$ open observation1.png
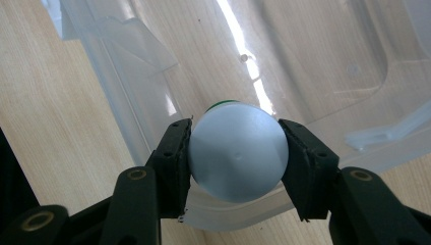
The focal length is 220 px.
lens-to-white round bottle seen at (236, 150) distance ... 83 mm
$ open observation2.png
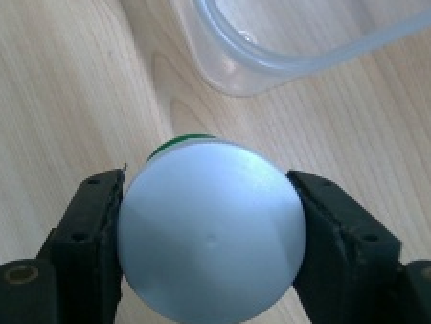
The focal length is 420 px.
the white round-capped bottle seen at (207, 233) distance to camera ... 84 mm
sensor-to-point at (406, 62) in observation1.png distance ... 182 mm
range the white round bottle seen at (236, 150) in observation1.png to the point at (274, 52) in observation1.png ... 129 mm
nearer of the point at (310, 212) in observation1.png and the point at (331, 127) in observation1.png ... the point at (310, 212) in observation1.png
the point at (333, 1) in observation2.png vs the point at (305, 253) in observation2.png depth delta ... 157 mm
